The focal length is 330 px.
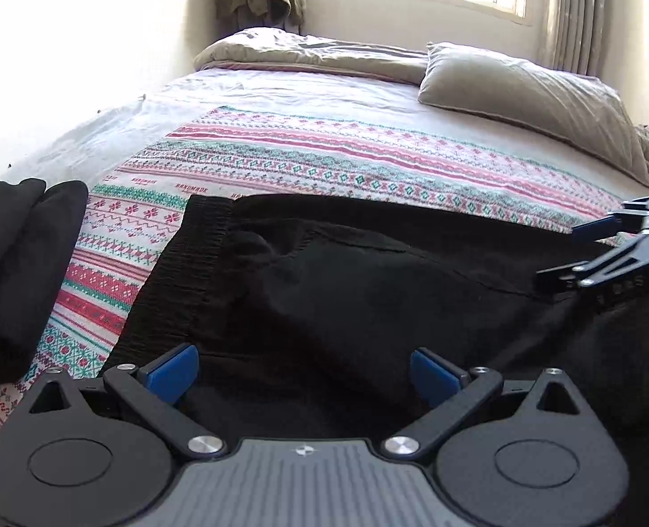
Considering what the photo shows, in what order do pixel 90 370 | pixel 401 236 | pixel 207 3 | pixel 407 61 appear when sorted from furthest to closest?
pixel 207 3, pixel 407 61, pixel 401 236, pixel 90 370

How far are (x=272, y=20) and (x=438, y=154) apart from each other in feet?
5.78

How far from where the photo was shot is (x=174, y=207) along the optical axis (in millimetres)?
277

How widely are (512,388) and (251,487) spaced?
0.08 metres

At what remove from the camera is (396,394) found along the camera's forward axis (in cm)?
14.5

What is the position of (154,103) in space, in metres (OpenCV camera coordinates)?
(-0.334, -0.323, 0.544)

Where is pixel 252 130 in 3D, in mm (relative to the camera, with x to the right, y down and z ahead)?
(-96, -182, 419)

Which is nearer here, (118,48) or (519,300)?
(519,300)

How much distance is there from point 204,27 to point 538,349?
2.06 m

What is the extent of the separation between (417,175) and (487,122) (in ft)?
1.17

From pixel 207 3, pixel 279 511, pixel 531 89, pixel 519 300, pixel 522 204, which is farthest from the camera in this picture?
pixel 207 3

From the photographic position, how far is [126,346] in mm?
167

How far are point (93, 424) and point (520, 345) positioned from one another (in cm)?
20.6

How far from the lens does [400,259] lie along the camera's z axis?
0.700 feet

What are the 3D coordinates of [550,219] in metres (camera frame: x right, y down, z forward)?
(0.248, -0.049, 0.298)

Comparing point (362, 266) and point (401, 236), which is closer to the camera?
point (362, 266)

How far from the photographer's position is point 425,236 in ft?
0.81

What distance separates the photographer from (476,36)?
4.953 ft

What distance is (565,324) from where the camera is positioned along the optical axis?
0.590 feet

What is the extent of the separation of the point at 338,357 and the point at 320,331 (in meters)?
0.02

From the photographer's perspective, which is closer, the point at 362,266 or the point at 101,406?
the point at 101,406

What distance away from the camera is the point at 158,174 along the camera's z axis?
321 millimetres

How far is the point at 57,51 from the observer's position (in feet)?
2.28
